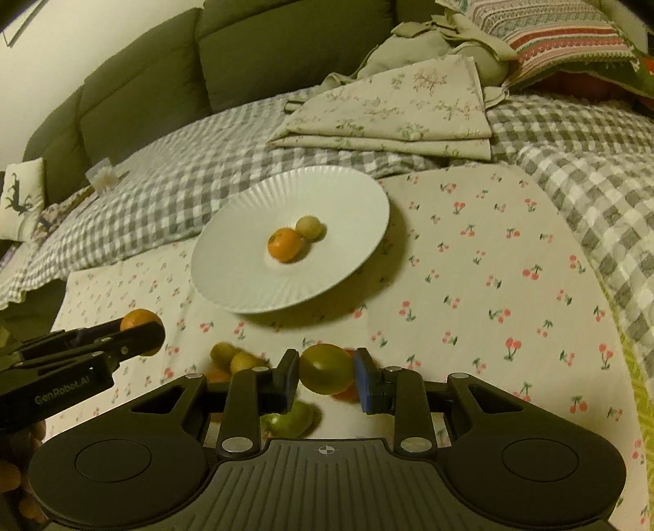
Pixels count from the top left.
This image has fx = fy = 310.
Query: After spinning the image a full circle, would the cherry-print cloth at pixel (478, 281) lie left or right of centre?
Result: Right.
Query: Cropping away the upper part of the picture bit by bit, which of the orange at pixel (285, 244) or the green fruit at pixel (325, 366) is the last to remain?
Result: The green fruit.
